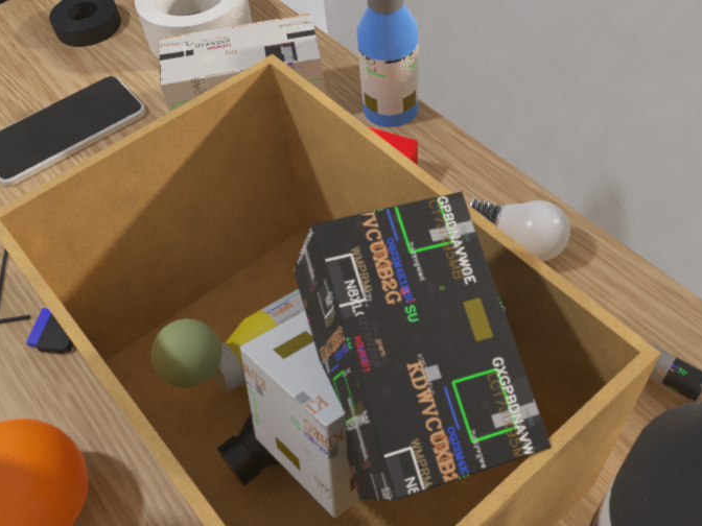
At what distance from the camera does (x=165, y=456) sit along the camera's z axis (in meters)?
0.328

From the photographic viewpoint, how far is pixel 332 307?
1.064 ft

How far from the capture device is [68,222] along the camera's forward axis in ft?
1.490

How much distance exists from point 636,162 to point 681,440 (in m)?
0.623

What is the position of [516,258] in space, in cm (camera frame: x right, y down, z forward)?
(8.4, -0.2, 37.9)

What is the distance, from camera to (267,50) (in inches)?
25.52

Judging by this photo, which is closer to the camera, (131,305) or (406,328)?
(406,328)

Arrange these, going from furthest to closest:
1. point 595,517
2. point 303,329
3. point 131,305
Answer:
point 131,305 > point 303,329 > point 595,517

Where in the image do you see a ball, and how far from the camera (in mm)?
(186, 353), 450 mm

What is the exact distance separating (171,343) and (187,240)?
10.4cm

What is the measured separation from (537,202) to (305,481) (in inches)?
11.05

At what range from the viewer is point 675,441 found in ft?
0.888

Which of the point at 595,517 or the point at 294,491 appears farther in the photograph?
the point at 294,491

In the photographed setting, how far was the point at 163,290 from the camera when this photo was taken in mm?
549

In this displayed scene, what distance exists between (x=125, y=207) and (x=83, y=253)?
0.039 meters

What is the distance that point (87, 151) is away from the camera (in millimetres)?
694

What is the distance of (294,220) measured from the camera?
60.2 cm

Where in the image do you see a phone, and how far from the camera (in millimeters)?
(60, 129), 702 millimeters

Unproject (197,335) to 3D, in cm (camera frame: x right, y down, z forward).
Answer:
(-9.3, 4.4, 45.7)
